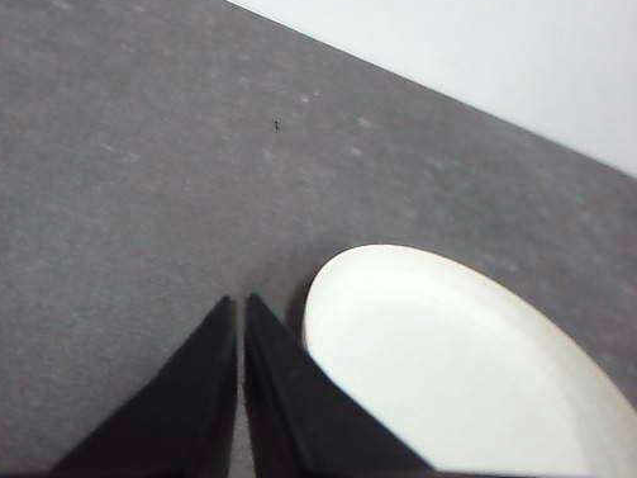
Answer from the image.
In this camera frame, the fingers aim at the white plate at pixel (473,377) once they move down.
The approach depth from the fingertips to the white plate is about 156 mm.
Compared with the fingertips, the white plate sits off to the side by 127 mm right.
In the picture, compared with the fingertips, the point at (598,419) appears lower.
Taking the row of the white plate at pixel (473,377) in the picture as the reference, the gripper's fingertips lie above it.
